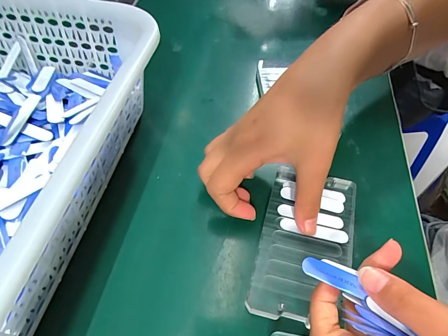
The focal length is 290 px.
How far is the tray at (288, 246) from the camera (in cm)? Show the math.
Edges: (340, 178), (306, 326)
Physical size ~ 11.6 cm
Apparent size = sqrt((340 - 306)**2 + (326 - 178)**2) = 152 px
Distance = focal length * physical size / apparent size = 290 * 11.6 / 152 = 22.1 cm
